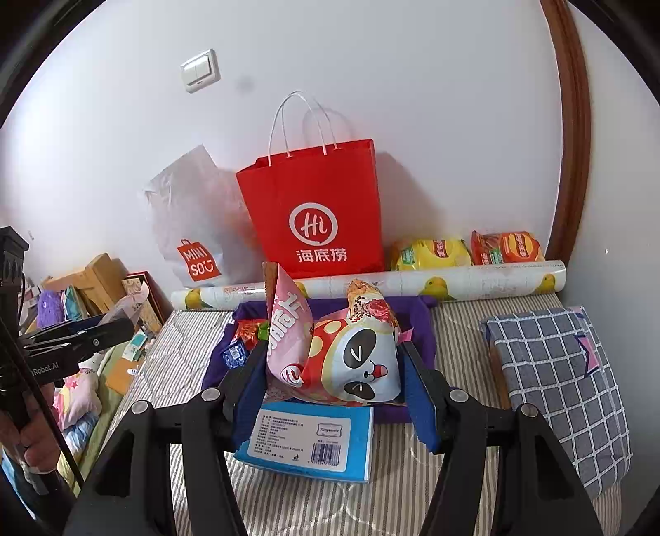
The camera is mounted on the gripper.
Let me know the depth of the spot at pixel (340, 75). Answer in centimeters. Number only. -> 35.7
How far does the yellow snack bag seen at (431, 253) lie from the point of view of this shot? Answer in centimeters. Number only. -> 48.3
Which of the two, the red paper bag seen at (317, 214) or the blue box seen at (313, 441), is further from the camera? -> red paper bag
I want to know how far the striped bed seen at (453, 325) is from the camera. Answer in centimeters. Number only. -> 40.1
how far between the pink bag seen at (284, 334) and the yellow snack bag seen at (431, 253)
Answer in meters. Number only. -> 0.442
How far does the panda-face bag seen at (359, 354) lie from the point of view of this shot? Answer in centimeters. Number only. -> 9.4
